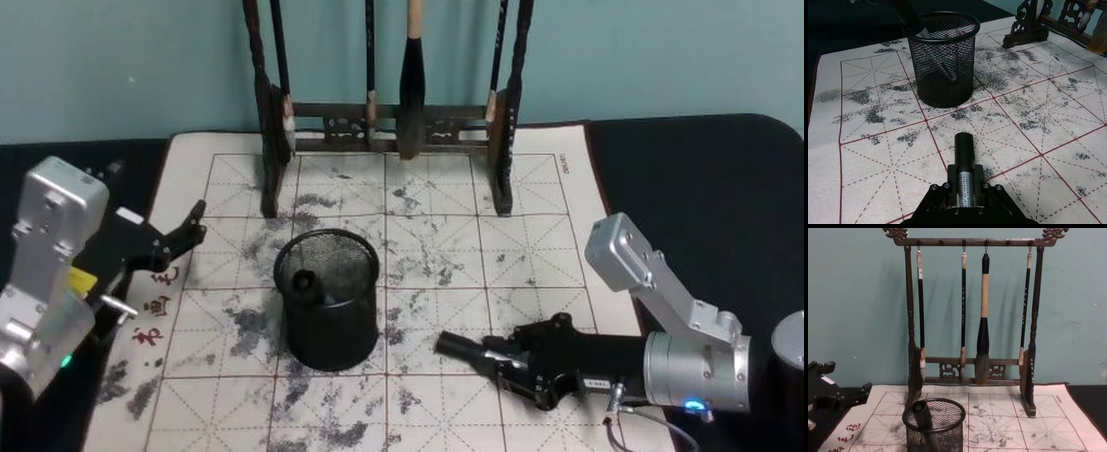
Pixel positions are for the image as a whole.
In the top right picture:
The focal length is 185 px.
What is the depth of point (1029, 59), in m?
0.338
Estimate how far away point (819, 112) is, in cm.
25.2
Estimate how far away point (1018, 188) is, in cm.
17.7
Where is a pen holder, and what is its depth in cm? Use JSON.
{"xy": [944, 69], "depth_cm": 21.4}
